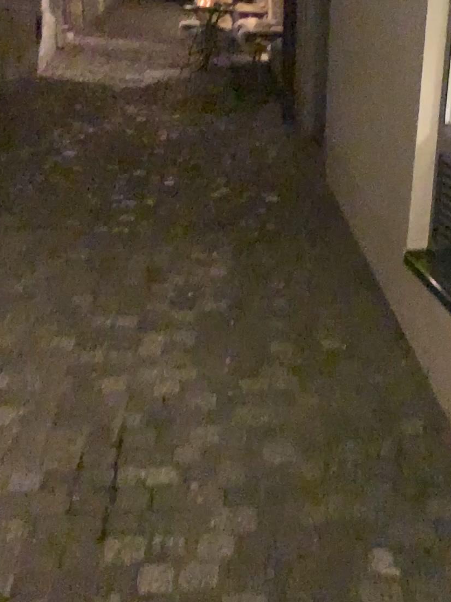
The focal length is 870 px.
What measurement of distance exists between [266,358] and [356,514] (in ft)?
3.21

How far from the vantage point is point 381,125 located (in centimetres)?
347

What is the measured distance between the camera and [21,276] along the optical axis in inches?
152

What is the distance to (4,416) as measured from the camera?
2.73 meters

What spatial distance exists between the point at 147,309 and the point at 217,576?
169 cm

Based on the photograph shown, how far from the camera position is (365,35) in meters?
4.12

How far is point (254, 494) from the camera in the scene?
91.8 inches

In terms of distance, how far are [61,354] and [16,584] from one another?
1.24 m

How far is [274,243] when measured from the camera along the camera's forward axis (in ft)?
14.2

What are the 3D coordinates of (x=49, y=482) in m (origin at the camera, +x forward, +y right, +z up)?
(2.40, -0.48, -0.49)

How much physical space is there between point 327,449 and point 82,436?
0.74m

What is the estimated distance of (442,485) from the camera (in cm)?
234

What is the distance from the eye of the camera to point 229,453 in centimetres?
253

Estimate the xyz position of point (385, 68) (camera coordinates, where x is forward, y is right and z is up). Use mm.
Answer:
(3402, 630, 918)

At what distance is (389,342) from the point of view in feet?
10.5

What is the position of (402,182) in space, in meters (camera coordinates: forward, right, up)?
(3.20, 0.65, 0.44)
